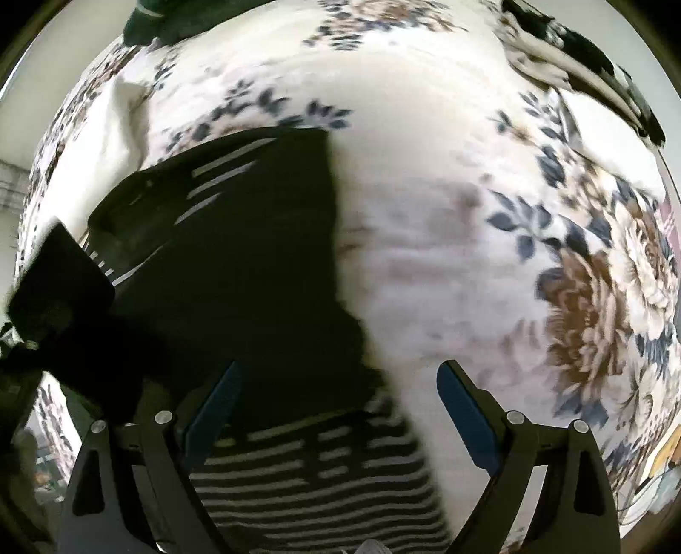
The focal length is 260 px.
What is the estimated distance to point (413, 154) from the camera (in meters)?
0.19

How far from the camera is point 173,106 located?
0.22 m

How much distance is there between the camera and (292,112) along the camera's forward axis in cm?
20.9

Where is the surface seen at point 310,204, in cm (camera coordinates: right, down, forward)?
(-2.2, -6.5, 20.1)

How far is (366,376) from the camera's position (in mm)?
184

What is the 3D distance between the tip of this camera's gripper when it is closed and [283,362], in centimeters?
7.8

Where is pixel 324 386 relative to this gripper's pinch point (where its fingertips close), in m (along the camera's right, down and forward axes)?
(-0.011, 0.038, 0.057)

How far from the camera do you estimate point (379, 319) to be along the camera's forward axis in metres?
0.18

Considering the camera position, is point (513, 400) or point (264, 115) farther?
point (264, 115)

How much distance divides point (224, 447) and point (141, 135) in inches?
14.68

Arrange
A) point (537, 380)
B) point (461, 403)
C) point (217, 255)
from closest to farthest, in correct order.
point (461, 403)
point (537, 380)
point (217, 255)

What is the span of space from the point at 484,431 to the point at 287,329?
0.515ft

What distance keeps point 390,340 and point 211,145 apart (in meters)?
0.24

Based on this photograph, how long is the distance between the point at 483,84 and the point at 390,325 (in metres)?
0.27

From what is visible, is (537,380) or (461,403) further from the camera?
(537,380)

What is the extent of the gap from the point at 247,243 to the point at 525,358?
241 mm

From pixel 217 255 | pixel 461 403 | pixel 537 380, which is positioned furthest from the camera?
pixel 217 255

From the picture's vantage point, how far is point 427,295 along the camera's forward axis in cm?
17.8

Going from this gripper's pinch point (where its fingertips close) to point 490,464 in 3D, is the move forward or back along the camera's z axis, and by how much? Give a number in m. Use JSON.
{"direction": "back", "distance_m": 0.075}

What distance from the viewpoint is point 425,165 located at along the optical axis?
18.9cm

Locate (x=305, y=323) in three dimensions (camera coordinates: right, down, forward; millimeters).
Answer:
(-24, 27, 193)

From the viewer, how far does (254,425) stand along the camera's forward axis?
18.7 cm

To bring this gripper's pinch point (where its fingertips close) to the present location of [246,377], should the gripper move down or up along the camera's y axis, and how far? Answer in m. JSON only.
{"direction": "down", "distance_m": 0.037}

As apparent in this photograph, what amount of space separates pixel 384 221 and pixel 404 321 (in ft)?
0.25

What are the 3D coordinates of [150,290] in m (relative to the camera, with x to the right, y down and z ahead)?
(-0.187, 0.004, 0.213)

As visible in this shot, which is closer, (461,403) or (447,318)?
(461,403)

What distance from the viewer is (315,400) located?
7.29 inches
